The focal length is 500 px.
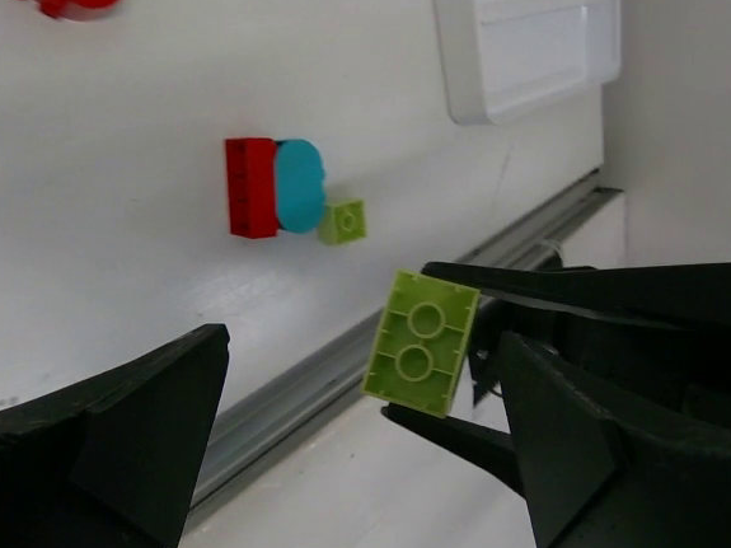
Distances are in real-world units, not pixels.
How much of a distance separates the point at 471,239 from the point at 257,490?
0.313 m

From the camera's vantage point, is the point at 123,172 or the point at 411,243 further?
the point at 411,243

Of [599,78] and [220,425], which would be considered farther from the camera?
[599,78]

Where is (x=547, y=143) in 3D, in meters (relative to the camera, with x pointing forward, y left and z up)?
(0.589, -0.217, 0.156)

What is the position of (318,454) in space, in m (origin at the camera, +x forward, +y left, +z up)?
(0.426, 0.040, -0.155)

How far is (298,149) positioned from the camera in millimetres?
334

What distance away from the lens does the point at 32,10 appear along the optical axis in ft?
0.840

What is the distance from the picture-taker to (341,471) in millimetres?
450

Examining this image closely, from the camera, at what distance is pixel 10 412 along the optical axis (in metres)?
0.083

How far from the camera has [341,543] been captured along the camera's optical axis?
18.50 inches

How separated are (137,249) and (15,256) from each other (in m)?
0.062

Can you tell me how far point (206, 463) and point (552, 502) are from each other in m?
0.328

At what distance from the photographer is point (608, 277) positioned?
0.494ft

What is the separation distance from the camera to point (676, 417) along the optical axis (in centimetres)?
8.1

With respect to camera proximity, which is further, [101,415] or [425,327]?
[425,327]

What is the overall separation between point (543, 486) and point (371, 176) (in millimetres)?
341

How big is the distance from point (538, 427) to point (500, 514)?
2.152 ft

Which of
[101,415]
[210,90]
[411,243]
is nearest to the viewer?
[101,415]

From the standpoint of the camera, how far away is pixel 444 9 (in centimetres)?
42.6

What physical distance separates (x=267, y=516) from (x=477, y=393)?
11.32 inches

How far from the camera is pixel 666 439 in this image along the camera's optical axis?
0.066m

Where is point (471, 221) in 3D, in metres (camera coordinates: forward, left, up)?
(0.517, -0.110, 0.054)

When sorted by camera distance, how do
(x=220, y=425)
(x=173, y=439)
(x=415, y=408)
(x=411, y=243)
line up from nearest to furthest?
(x=173, y=439) → (x=415, y=408) → (x=220, y=425) → (x=411, y=243)
